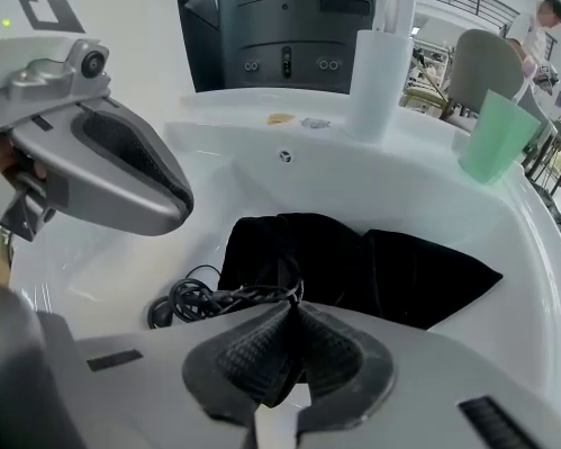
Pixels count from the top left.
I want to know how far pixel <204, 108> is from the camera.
29.5 centimeters
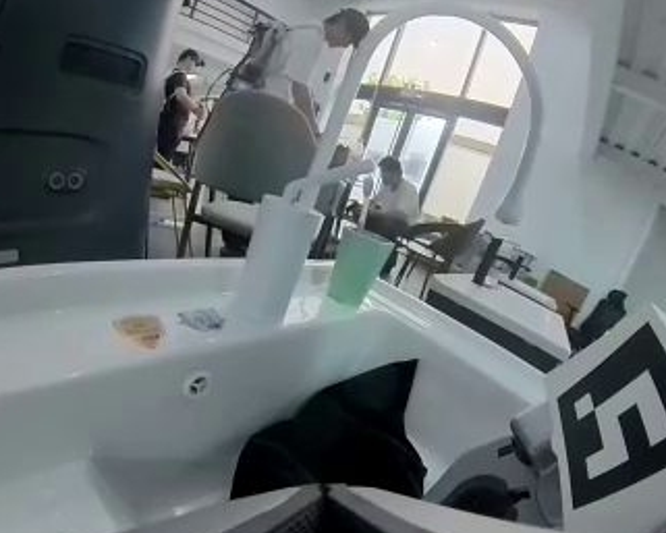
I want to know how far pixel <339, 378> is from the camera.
39.3 centimeters
